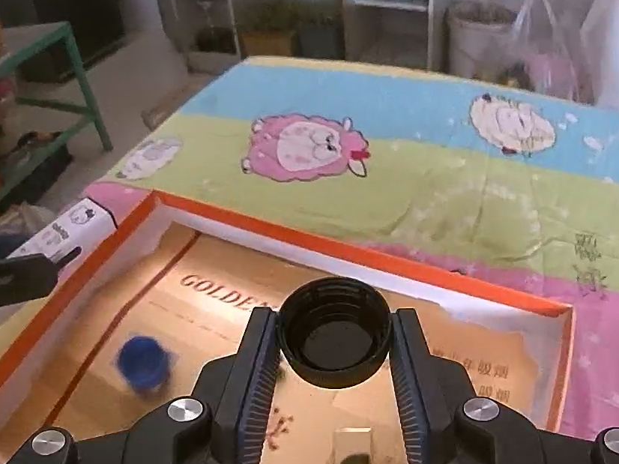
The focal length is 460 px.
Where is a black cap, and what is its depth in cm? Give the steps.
Location: (333, 342)
Endpoints: (330, 277), (340, 388)
Apparent size = sqrt((340 - 330)^2 + (388 - 277)^2) = 111 px
Actual size: about 3.1 cm
Depth = focal length * actual size / apparent size = 460 * 3.1 / 111 = 12.8 cm
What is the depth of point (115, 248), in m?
0.304
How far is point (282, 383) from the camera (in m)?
0.239
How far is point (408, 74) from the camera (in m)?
0.518
